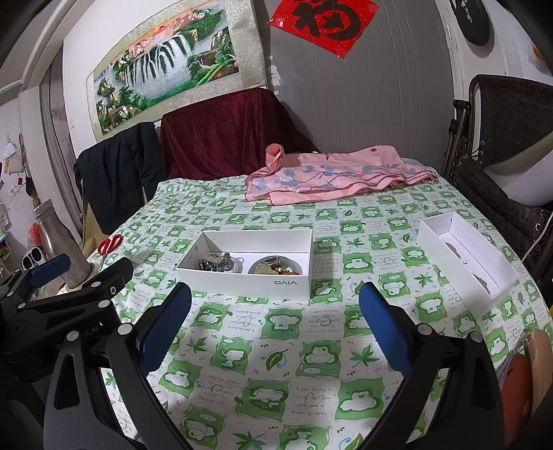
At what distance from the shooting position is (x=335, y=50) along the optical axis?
57.0 cm

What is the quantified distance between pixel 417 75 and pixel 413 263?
77.7cm

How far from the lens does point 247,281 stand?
0.835 feet

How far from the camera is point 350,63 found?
0.59 meters

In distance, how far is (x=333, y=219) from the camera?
40.0 cm

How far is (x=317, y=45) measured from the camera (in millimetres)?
575

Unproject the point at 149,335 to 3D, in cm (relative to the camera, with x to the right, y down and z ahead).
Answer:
(-4.7, 4.1, 6.3)

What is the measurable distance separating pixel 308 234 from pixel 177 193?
0.56m

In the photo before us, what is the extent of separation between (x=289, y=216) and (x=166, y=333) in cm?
37.2

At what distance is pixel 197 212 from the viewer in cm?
51.8

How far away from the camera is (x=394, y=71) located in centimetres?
55.3

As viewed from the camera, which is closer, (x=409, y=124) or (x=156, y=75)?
(x=409, y=124)

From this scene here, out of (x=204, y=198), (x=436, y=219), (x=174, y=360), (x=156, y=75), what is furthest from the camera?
(x=156, y=75)

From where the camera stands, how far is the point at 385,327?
7.6cm

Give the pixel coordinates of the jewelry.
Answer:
(266, 269)

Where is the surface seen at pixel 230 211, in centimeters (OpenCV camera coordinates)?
(-10.4, -3.5, 48.9)

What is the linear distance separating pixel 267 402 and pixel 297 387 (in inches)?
1.30

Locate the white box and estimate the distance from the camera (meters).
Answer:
[249,282], 0.255 meters

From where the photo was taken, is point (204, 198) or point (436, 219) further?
point (204, 198)
